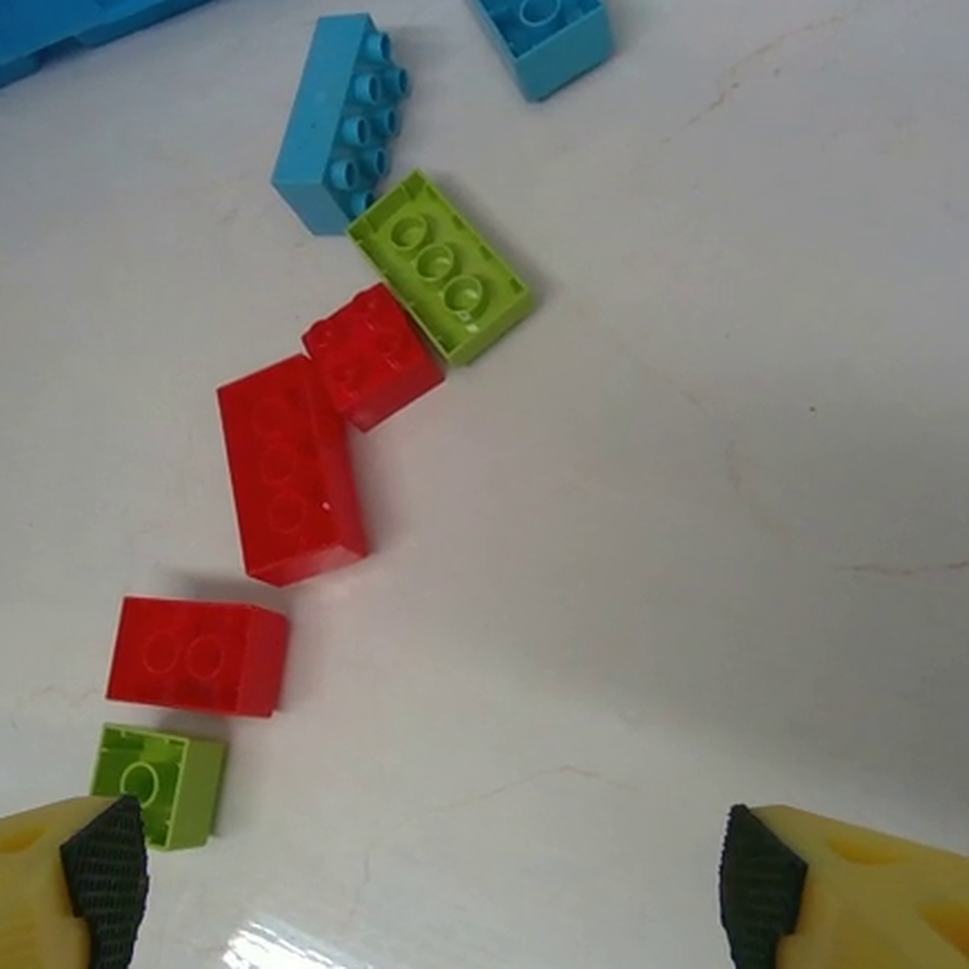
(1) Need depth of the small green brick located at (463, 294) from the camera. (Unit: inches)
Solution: 10.6
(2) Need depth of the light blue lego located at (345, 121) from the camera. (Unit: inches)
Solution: 10.9
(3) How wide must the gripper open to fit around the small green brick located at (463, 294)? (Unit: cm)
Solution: 3.1
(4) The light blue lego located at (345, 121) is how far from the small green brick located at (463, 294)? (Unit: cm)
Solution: 6.9
